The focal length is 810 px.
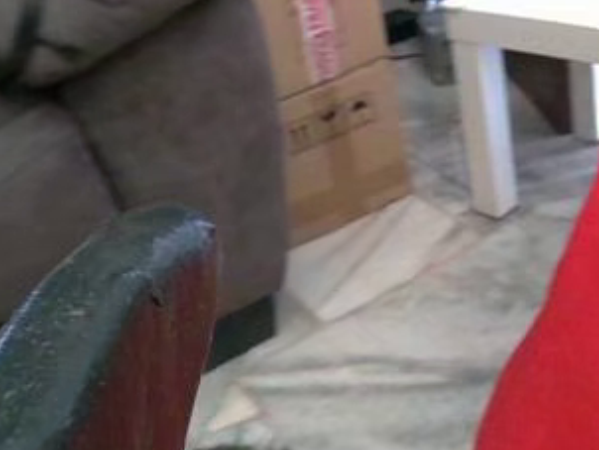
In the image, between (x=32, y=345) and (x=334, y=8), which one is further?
(x=334, y=8)

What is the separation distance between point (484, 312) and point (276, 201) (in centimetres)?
30.7

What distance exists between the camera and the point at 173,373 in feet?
0.286

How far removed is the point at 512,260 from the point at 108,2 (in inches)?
24.79

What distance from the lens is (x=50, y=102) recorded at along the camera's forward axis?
0.851 metres

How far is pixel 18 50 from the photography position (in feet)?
2.658

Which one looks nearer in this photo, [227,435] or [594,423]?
[594,423]

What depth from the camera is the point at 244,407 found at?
3.274ft

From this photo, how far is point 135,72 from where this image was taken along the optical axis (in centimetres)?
86.2

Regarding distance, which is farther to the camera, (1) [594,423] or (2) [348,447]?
(2) [348,447]

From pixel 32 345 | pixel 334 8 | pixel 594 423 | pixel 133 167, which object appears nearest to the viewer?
pixel 32 345

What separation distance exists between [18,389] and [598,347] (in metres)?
0.468

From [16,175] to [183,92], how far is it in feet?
0.614

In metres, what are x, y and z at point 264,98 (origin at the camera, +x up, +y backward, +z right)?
(0.147, -0.933, -0.039)

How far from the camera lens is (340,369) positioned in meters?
1.010

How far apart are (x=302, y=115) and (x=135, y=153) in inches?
13.55

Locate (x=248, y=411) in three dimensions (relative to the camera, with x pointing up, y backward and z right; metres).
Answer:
(-0.225, -0.993, -0.059)

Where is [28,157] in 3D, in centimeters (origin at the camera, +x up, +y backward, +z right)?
(6.8, -83.8, -26.7)

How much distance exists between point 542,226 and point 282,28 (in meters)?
0.473

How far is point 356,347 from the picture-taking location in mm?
1033

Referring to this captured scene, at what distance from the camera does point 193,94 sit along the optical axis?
0.894m

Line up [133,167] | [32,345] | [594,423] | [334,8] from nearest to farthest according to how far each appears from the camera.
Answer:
[32,345], [594,423], [133,167], [334,8]

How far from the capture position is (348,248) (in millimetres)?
1222
